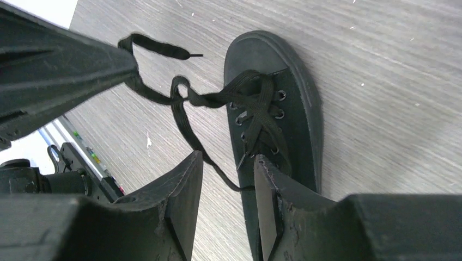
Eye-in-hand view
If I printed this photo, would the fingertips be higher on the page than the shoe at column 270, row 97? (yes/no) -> no
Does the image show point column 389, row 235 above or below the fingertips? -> below
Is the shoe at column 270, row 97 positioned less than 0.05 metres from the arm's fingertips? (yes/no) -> no
